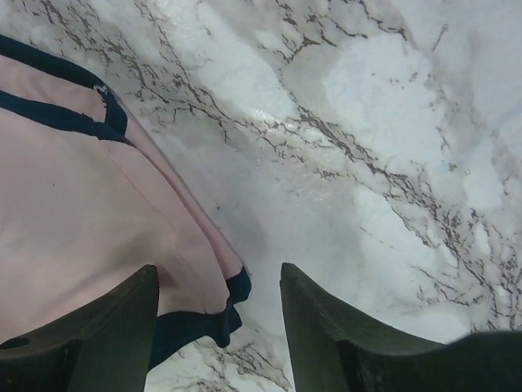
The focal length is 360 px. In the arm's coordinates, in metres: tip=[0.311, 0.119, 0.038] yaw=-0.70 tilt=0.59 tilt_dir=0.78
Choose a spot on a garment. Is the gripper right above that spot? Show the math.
Garment: at (58, 198)
Spot straight below the gripper: (217, 261)
Error right in the image ≈ -0.066 m
Error up in the image ≈ 0.029 m
Image right, in the arm's axes = (cos(yaw), sin(yaw)) = (cos(-0.70), sin(-0.70)) = (0.765, -0.644)
Image up, in the arm's axes = (-sin(yaw), cos(yaw)) = (0.644, 0.765)
Move = error right × image right + error up × image up = -0.066 × (0.765, -0.644) + 0.029 × (0.644, 0.765) = (-0.032, 0.065) m
New position = tip + move = (0.311, 0.119) + (-0.032, 0.065) = (0.279, 0.184) m
Length of the move = √((-0.032)² + 0.065²) = 0.072 m
Lined up (within 0.02 m)? 0.072 ≥ 0.02, so no
